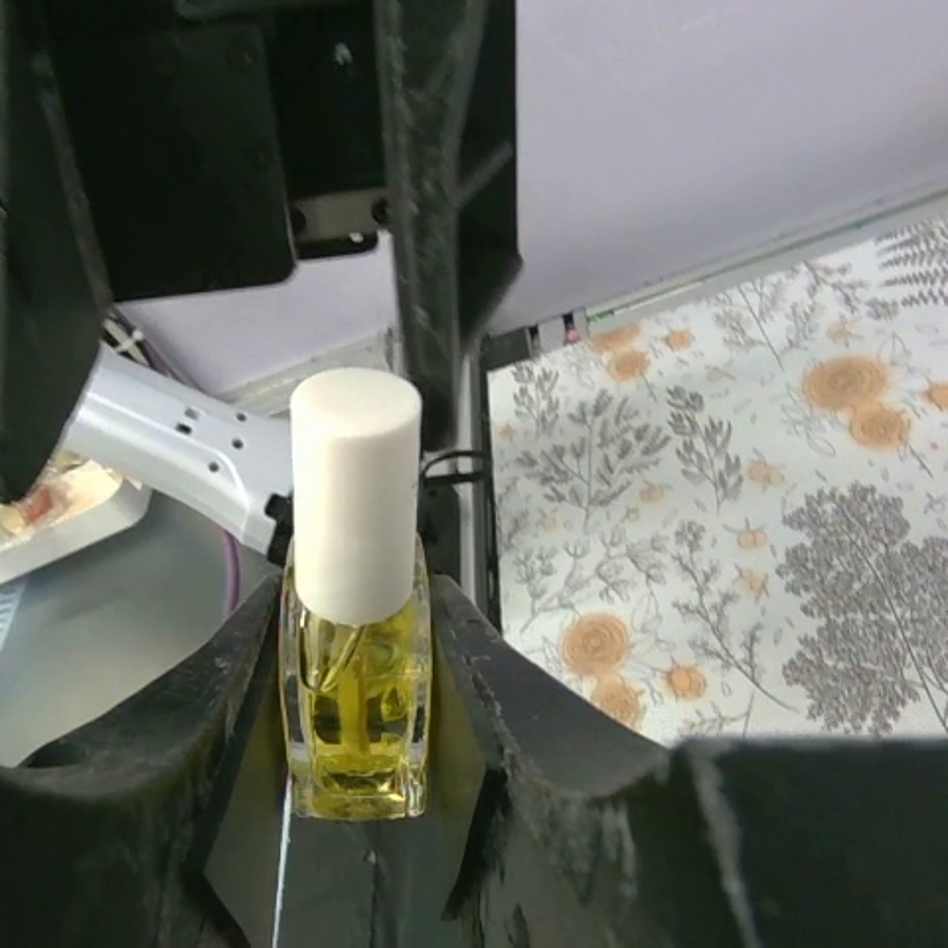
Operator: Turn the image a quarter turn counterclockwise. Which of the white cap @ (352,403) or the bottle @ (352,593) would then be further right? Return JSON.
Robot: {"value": "the bottle"}
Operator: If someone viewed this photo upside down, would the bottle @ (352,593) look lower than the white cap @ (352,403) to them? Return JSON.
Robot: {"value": "no"}
